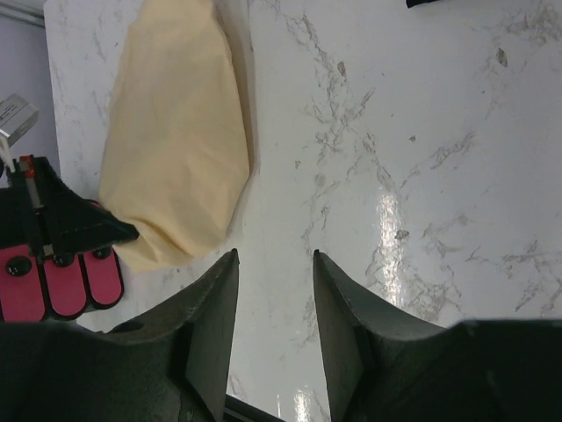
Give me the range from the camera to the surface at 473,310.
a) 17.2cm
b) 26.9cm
b)
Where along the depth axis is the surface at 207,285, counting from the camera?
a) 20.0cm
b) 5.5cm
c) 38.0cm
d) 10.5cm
d)
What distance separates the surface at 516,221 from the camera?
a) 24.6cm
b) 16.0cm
a)
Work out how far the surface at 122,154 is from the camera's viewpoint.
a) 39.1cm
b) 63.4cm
a)
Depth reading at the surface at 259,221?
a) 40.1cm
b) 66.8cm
a)
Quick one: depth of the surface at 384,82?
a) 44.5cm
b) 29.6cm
b)
